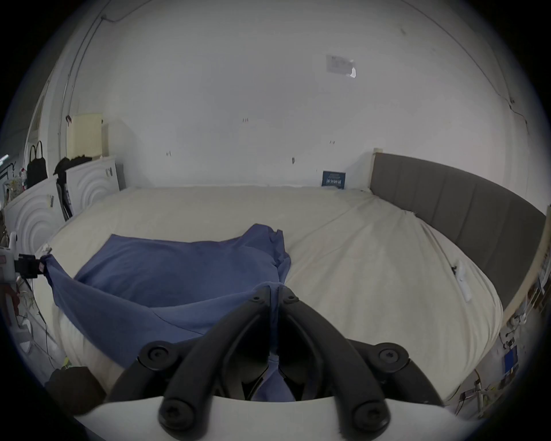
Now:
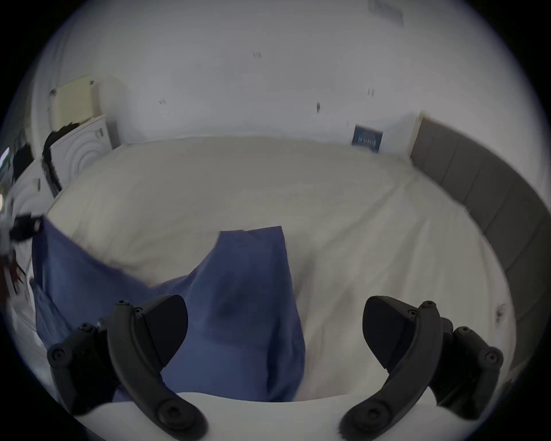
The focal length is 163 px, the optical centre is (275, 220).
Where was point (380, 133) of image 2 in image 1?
[343, 173]
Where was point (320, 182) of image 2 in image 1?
[295, 212]
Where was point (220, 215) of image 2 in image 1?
[238, 230]
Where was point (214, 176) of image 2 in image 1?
[228, 212]
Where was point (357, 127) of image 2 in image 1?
[325, 171]
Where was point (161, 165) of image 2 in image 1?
[184, 205]
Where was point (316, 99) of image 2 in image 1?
[290, 152]
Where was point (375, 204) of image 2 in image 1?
[331, 220]
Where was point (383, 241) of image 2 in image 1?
[335, 236]
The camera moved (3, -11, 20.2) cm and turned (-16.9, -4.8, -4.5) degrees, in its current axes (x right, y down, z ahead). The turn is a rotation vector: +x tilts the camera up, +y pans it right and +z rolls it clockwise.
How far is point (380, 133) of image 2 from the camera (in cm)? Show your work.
Same point in image 1: (343, 173)
Lens distortion: too large to triangulate
Depth: about 71.7 cm
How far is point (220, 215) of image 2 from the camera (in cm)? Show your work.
Same point in image 1: (238, 230)
Lens distortion: small
With the camera's turn undone = (238, 230) rotated by (16.9, 4.8, 4.5) degrees = (253, 179)
Disparity in y = 179 - 215 = -36 px
Pixels from centre = 179 - 220 = -41 px
Depth = (focal length * move down - pixels from centre * move ahead) / disparity = (163 * (-11) - (-41) * 20.2) / (-36) = (-1793 - (-828.2)) / (-36) = -964.8 / (-36) = 26.8 cm
